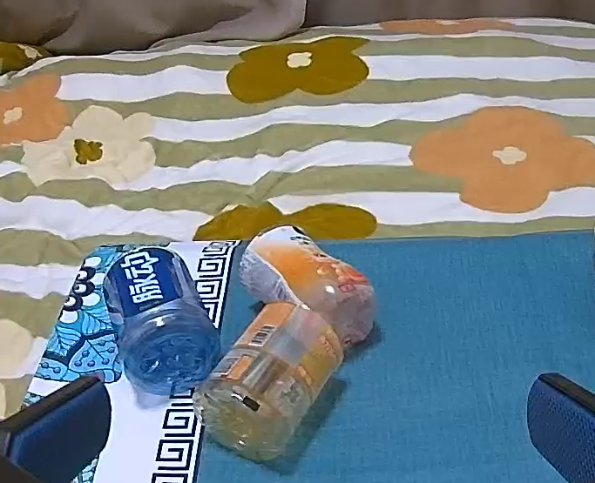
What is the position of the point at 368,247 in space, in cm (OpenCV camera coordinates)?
(5.6, 0.5, 51.5)

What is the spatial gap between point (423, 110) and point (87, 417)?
0.99 metres

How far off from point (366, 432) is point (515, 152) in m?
0.68

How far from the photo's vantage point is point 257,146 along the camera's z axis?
3.372ft

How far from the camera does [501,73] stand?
1136 millimetres

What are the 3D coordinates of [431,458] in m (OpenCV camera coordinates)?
(0.078, 0.127, 0.360)

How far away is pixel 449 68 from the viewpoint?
1.15 meters

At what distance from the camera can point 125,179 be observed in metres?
1.01

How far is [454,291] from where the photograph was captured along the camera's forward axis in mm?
467

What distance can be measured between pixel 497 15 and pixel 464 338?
129.4 cm

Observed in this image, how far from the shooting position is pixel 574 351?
16.11 inches

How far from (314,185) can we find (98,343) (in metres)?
0.52

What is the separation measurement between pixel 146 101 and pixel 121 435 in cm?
89.3

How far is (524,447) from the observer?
1.170ft

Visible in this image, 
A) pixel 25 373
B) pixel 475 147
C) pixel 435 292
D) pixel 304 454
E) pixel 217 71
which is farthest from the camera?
pixel 217 71

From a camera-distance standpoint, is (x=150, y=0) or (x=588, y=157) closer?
(x=588, y=157)

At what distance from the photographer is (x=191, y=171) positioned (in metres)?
1.01

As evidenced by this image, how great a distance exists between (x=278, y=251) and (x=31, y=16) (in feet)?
4.55

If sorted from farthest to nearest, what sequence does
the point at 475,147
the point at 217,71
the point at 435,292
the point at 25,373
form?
the point at 217,71
the point at 475,147
the point at 25,373
the point at 435,292

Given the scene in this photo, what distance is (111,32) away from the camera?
4.907 feet

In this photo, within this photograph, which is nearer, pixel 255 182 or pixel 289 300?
pixel 289 300

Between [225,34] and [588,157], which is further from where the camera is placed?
[225,34]

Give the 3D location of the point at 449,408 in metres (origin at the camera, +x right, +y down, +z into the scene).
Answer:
(0.094, 0.104, 0.387)
